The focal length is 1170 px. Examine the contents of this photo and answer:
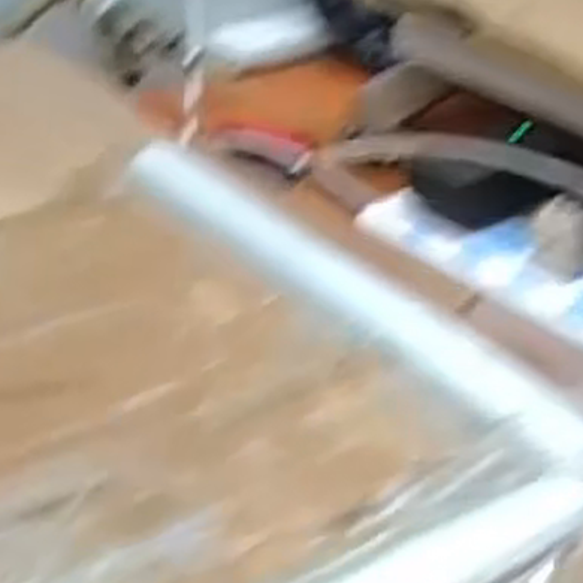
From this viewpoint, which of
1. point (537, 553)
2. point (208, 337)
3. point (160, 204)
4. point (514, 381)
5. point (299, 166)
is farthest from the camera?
point (299, 166)

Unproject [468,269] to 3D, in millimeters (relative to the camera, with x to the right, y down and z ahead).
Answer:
(104, -13, 712)

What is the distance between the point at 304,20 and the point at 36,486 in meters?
0.78

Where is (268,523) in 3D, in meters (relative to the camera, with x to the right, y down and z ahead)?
(-0.008, 0.073, 0.373)

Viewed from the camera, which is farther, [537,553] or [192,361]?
[192,361]

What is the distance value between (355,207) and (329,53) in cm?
32.1

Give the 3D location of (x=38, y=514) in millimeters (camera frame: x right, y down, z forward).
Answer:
(-83, 74, 382)

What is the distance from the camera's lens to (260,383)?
437 mm

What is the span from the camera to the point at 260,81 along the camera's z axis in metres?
1.04

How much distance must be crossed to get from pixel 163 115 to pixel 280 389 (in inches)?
15.74

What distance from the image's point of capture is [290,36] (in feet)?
3.54

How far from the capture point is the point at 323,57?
1.07 meters

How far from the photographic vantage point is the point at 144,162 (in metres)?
0.59

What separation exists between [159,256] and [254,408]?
0.12 meters

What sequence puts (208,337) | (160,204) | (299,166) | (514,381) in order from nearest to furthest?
(514,381) < (208,337) < (160,204) < (299,166)

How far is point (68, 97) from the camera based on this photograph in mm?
718

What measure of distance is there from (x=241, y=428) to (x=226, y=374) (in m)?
0.03

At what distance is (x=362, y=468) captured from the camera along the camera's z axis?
39.3 cm

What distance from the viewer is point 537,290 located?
2.255ft

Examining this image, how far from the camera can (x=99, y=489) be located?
391 mm

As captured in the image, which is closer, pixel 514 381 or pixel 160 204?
pixel 514 381

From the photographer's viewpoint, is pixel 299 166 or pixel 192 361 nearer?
pixel 192 361
